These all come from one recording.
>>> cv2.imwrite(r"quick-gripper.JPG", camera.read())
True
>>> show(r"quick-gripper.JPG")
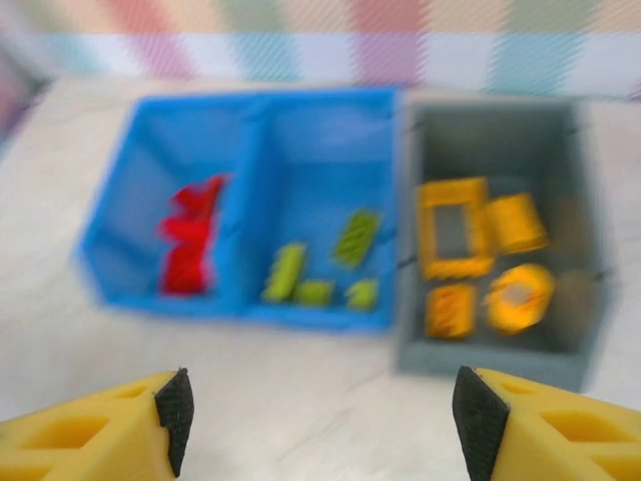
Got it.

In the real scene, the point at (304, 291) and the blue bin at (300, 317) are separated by 1.9 inches, point to point.
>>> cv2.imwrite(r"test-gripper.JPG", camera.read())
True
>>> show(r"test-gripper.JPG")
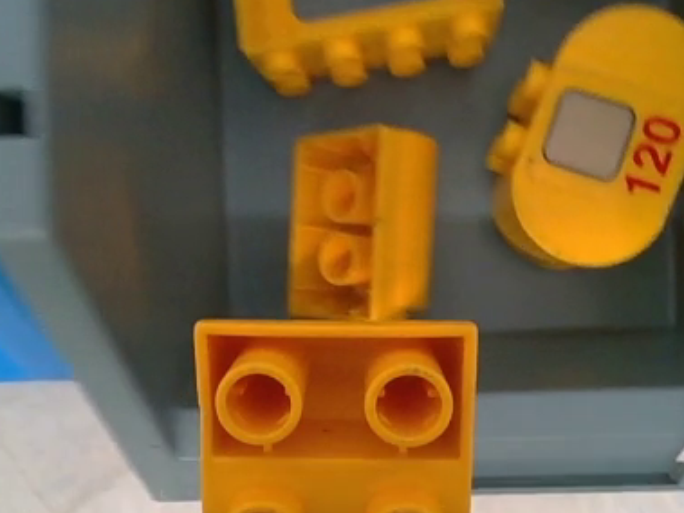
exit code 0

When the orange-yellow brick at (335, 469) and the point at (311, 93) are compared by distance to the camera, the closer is the orange-yellow brick at (335, 469).
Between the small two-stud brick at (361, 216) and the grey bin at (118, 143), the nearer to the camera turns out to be the grey bin.
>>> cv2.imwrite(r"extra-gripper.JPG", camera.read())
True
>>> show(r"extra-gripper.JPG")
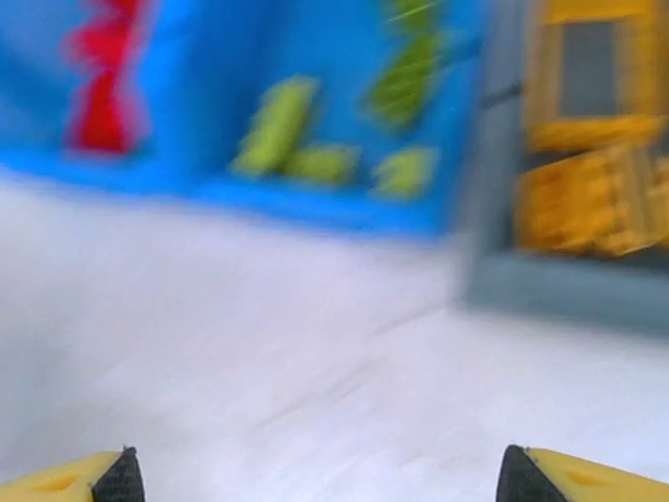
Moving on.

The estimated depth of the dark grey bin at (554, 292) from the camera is 10.9 inches.
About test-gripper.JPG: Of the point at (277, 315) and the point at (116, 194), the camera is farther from the point at (277, 315).
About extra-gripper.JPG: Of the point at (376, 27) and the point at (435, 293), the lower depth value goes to the point at (435, 293).
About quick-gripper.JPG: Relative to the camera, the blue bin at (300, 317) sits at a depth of 14.5 inches.
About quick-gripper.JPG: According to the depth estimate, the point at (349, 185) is 19.1 inches from the camera.
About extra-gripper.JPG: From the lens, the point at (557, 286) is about 10.8 inches away.
